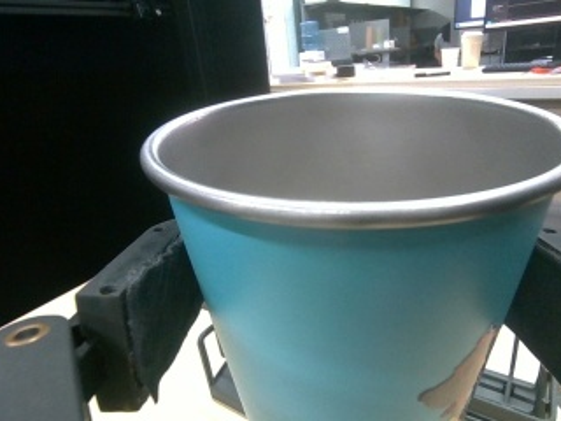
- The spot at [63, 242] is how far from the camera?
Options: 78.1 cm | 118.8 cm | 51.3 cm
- 118.8 cm
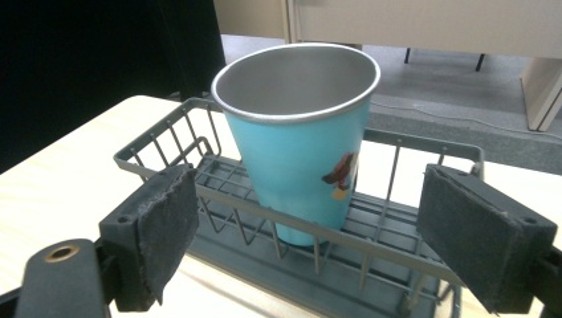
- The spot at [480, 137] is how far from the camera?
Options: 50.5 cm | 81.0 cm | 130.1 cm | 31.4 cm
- 130.1 cm
